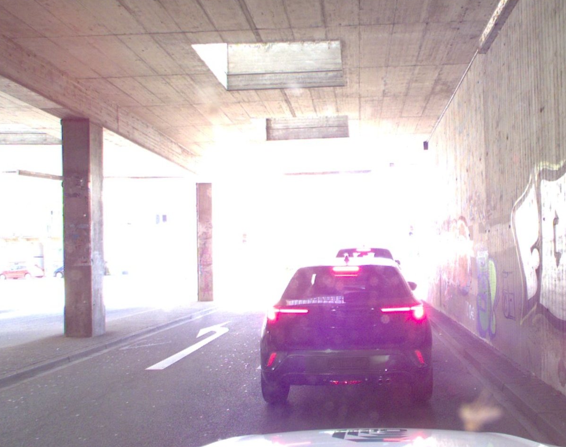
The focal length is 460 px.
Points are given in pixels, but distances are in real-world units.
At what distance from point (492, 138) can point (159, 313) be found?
9.66 metres

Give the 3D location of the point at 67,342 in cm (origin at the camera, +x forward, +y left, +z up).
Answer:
(861, 359, -207)

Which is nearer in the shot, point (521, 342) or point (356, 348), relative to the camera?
point (356, 348)

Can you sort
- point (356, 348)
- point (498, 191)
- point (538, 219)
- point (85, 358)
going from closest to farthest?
point (356, 348) → point (538, 219) → point (498, 191) → point (85, 358)

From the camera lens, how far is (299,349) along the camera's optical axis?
4.40 metres

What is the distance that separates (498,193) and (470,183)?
169cm

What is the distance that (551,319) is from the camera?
14.5ft

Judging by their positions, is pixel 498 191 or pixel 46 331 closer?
pixel 498 191

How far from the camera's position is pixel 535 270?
492 centimetres

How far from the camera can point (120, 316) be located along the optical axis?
13356 mm

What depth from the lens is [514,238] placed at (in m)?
5.63

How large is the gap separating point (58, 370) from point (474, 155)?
23.7 ft

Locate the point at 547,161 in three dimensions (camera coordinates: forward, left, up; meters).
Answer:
(4.58, -2.89, 0.67)

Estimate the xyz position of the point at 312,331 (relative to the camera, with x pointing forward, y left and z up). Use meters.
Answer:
(4.36, -0.32, -1.03)

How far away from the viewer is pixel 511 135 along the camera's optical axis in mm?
5741

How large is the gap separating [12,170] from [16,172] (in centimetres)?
13

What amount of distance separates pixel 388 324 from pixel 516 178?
283 centimetres

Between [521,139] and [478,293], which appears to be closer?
[521,139]

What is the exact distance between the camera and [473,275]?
7820mm

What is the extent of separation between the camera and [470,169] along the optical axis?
7939mm

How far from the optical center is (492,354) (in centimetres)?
608

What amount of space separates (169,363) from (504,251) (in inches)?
203

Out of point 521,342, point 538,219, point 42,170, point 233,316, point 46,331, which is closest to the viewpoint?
point 538,219
